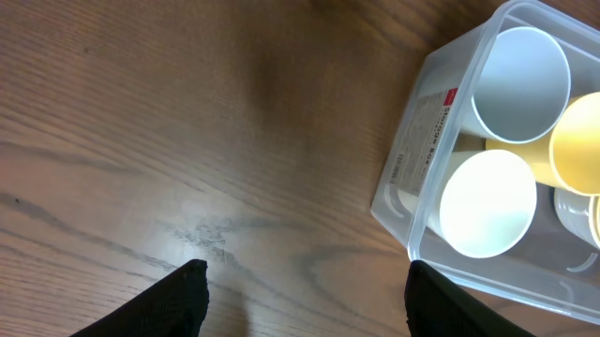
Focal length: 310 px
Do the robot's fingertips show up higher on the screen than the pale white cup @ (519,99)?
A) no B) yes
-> A)
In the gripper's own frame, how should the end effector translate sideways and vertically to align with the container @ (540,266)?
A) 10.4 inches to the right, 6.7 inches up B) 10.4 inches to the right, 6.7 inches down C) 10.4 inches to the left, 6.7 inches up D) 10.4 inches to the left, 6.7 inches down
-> B)
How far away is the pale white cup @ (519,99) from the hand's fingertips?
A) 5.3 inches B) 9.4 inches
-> B)
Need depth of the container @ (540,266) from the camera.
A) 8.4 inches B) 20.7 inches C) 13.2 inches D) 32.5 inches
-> C)
